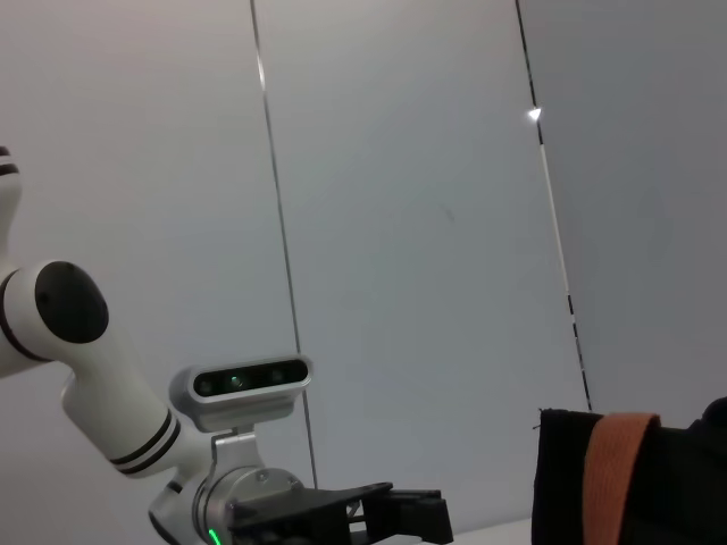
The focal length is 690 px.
**Range to the spot at (192,318)? (in centimeters) Reply in plain English.**
It's about 83.0 cm away.

**So how far away from us is the spot at (123,393) in this picture? (in centimeters) Reply in plain English.**
Approximately 48.7 cm.

**From this vantage point, how far off is the spot at (680,305)? (in centimeters) Reply in plain English.**
About 81.0 cm from the camera.

**Verify: the spot at (144,442) has smaller depth from the camera than the spot at (679,271). Return a boolean.**
true

**Camera distance of the spot at (139,251)? (in centimeters) Reply in plain English.**
That's 82.3 cm.

**distance from camera to the spot at (224,57)? (in centimeters) Reply in plain English.**
It's roughly 88.9 cm from the lens.

**I'm wondering how far the spot at (224,57) is from the spot at (192,318). (in centimeters) Reply in plain English.**
33.9 cm

